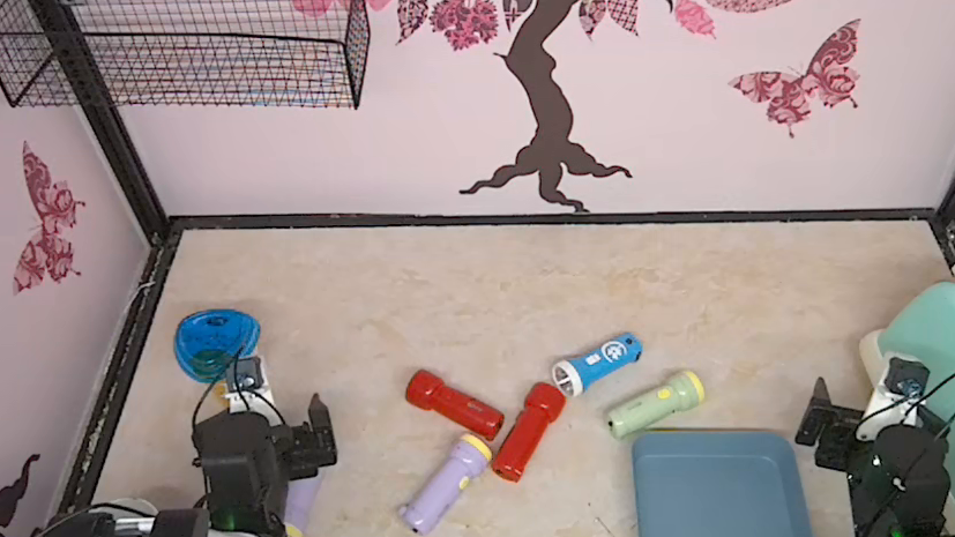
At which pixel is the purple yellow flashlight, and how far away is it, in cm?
(471, 454), 95.2 cm
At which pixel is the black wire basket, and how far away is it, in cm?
(198, 16), 96.2 cm
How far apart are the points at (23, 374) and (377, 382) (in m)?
0.402
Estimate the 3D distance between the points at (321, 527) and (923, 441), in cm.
62.2
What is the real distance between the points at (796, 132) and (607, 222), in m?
0.295
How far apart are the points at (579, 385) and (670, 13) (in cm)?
47.5
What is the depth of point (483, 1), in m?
1.030
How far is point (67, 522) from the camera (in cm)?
51.4
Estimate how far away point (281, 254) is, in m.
1.210
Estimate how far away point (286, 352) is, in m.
1.093
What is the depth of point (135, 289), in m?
1.218
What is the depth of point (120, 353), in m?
1.144
